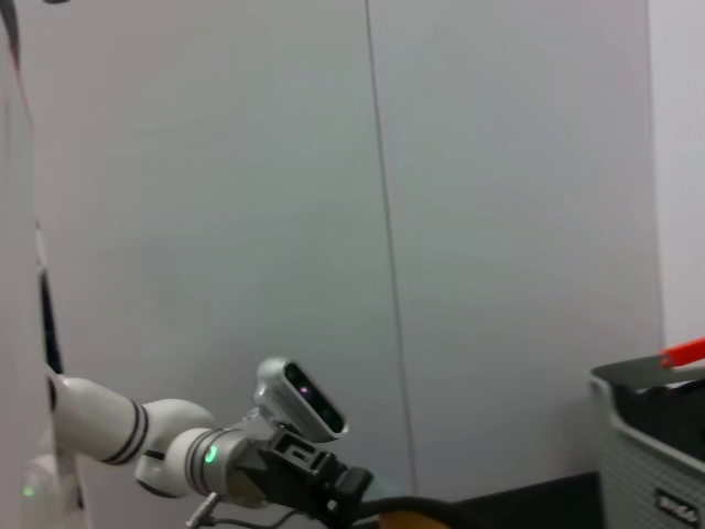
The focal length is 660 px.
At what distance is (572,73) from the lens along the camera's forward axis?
0.885 meters

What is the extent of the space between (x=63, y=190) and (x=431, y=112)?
441 mm

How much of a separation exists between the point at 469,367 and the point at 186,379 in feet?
1.193

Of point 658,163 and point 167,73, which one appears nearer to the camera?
point 167,73

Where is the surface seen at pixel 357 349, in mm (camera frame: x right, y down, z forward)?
(-3, 106, 846)

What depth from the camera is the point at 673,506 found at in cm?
60.9

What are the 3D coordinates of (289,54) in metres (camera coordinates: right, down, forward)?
(-0.083, -0.249, 0.788)

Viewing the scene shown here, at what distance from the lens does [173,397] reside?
79.0cm

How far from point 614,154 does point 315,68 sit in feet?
1.389

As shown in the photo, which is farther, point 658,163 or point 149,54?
point 658,163

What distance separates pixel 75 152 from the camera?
73.6 cm

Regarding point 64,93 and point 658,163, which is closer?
point 64,93

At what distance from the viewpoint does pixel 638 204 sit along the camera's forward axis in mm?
932

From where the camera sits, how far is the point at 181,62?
2.482ft

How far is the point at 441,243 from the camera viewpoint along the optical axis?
86.1 cm

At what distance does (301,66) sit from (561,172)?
371 mm

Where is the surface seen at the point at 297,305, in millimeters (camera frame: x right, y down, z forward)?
(-76, 49, 821)

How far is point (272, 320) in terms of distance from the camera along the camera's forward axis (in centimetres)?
81.4

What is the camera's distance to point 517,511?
83.9cm

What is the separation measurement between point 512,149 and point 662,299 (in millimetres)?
314

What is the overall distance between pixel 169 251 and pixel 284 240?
0.135 m
